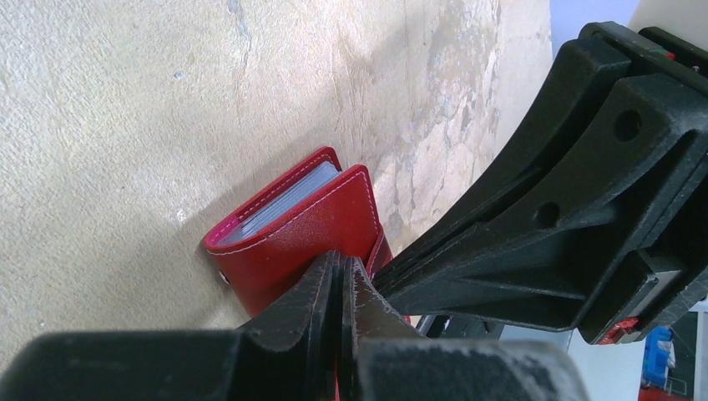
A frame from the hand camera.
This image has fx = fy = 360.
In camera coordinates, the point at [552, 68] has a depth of 117 millimeters.
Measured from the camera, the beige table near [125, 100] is 112 millimeters away.
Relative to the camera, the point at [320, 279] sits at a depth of 111 millimeters.
